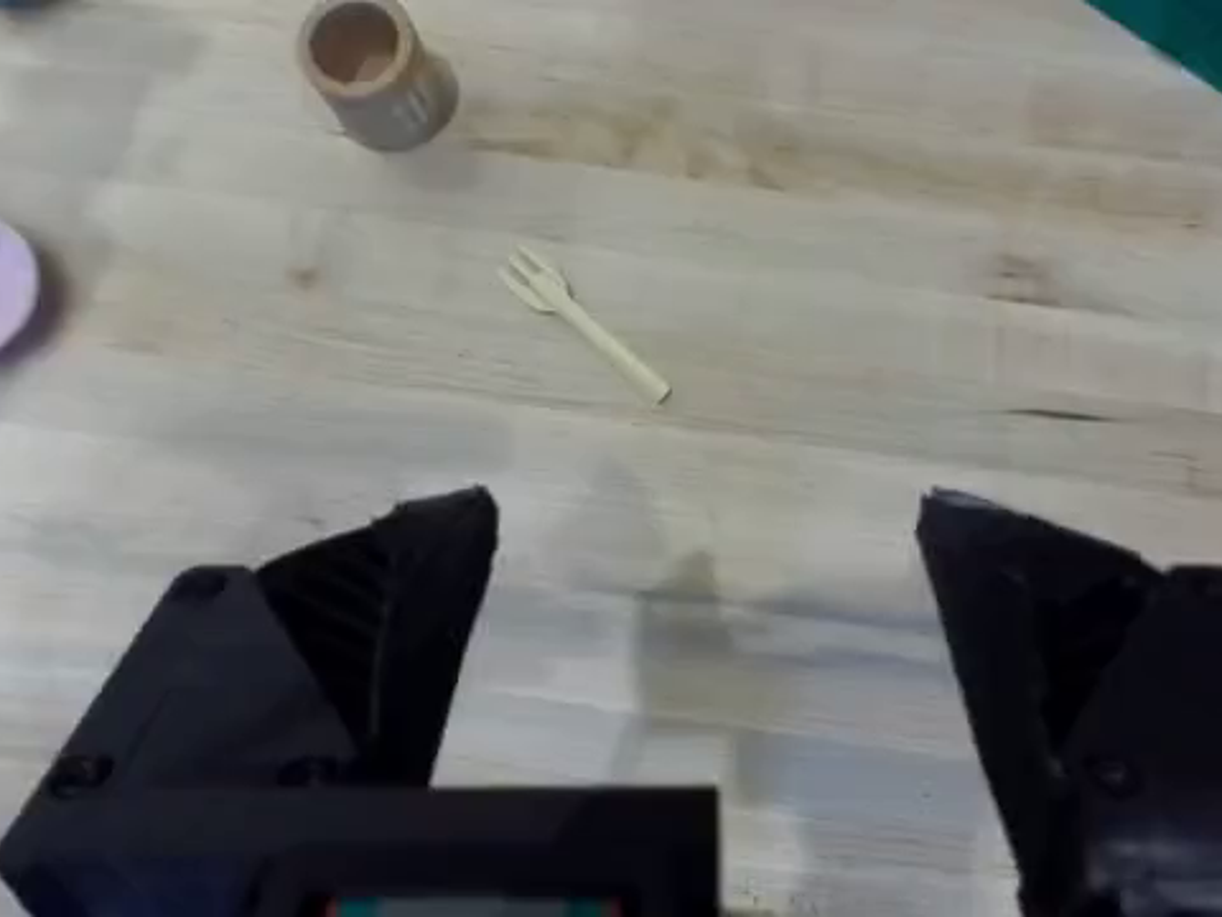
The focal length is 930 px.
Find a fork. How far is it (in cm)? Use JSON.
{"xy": [530, 276], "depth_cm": 49.6}
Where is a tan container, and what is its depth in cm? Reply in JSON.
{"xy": [383, 85], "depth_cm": 45.4}
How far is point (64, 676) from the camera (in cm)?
46.5
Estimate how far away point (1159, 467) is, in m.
0.487
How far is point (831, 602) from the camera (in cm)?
47.4
